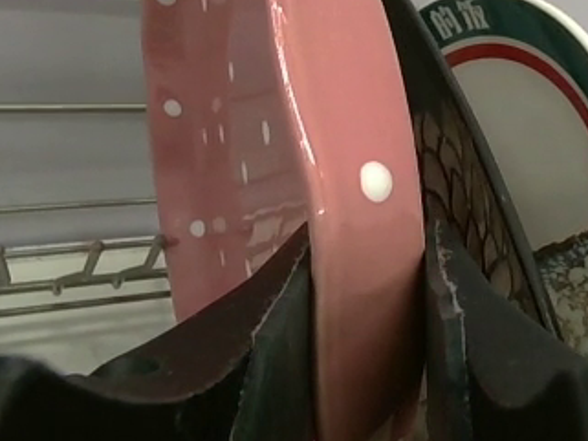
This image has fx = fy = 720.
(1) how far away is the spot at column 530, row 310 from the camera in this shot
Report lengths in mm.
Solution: ~158 mm
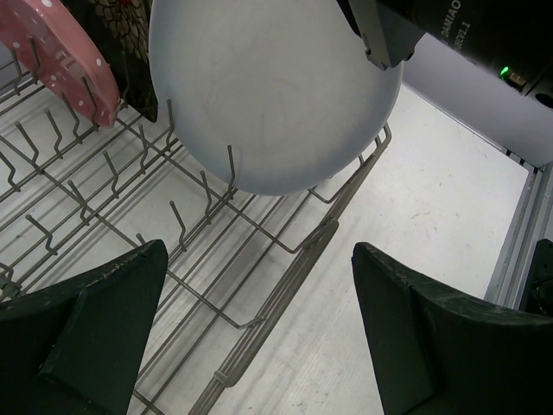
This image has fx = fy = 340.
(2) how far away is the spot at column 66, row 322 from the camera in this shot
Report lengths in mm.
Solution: ~79 mm
